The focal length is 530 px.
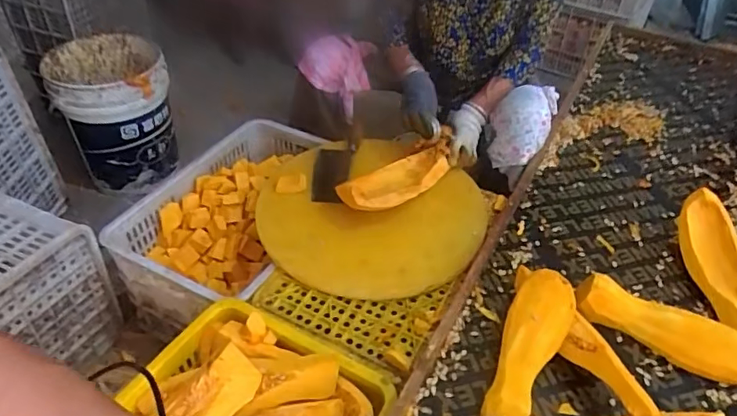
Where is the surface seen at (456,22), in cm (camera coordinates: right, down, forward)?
(21.0, -44.2, 125.4)

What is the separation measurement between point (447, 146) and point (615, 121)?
53.2 centimetres

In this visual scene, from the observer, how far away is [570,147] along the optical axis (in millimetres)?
1277

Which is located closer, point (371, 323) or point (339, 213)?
point (371, 323)

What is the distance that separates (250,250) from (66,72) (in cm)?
80.0

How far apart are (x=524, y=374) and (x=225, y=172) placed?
0.774m

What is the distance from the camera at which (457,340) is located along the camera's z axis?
0.856m

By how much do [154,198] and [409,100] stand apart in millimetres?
604

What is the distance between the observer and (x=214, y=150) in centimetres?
122.1

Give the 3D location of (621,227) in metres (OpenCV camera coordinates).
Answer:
(0.514, 0.040, 1.069)

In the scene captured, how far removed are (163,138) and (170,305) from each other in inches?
22.82

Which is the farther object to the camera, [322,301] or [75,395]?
[322,301]

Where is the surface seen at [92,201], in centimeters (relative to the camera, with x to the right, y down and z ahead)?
(-78.2, -1.8, 149.4)

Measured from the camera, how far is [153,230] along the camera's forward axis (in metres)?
1.148

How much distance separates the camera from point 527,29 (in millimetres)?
1235

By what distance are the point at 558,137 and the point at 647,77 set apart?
1.711 ft

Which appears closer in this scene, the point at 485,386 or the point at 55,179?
the point at 485,386

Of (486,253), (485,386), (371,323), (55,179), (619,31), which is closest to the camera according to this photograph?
(485,386)

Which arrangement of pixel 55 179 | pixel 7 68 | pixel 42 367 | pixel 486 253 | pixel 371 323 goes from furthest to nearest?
pixel 55 179, pixel 7 68, pixel 486 253, pixel 371 323, pixel 42 367

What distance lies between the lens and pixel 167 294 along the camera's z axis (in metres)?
1.028

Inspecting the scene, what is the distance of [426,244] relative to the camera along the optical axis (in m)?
1.014

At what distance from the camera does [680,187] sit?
1170 mm

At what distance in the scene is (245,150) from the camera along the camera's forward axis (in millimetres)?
1322
